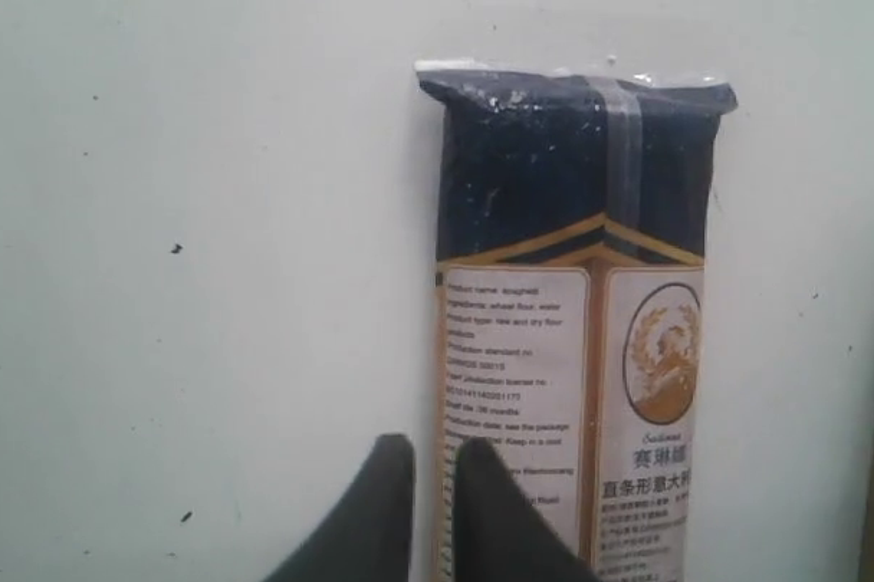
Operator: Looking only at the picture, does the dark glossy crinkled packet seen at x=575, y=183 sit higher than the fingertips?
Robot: Yes.
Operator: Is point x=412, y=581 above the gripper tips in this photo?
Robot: No.
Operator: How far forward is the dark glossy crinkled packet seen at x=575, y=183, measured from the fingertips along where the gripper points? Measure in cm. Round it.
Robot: About 10 centimetres.
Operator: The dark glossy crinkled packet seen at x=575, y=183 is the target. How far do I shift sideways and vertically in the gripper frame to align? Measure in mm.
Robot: Right by 40 millimetres, then up by 37 millimetres.
